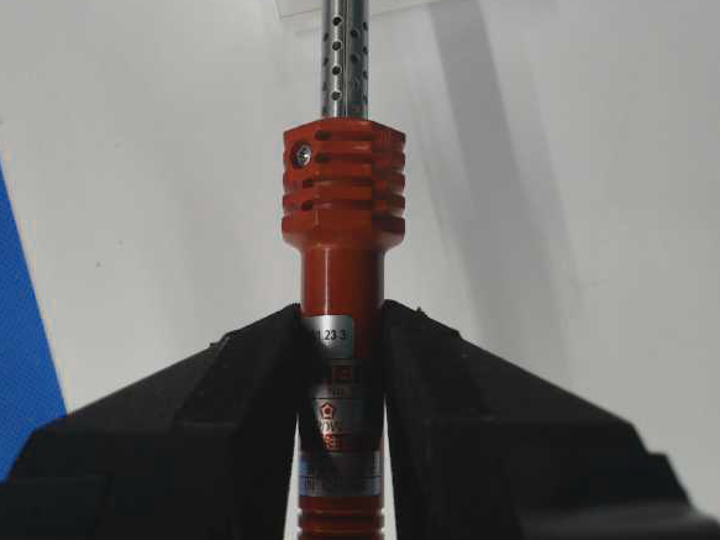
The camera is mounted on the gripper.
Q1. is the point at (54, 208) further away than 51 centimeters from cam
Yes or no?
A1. no

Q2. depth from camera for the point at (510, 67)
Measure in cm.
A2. Approximately 21.5 centimeters.

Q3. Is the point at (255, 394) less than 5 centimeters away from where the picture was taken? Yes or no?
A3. no

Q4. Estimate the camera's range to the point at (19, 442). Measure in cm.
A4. It's roughly 23.7 centimeters from the lens.

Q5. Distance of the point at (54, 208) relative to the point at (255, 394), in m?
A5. Straight line: 0.152 meters.

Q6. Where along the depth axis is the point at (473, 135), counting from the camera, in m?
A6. Somewhere near 0.217 meters.

